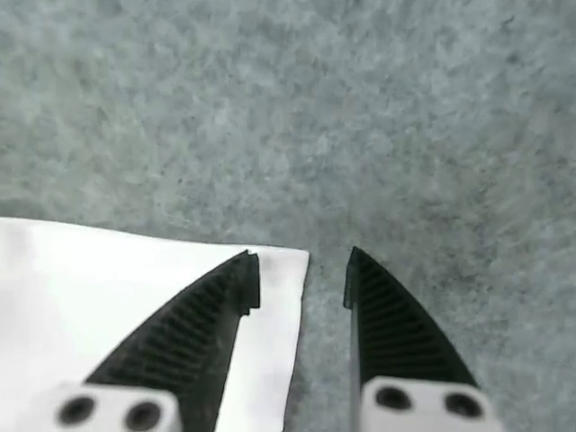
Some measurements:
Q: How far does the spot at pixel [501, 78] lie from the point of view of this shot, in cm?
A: ~11 centimetres
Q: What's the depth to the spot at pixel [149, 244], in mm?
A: ~130 millimetres
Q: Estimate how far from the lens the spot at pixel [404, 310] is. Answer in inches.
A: ~4 inches
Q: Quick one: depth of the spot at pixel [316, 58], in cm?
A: ~11 centimetres
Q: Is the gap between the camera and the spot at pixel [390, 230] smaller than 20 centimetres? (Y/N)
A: Y
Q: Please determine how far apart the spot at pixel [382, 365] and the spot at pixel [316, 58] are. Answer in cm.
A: ~8 centimetres
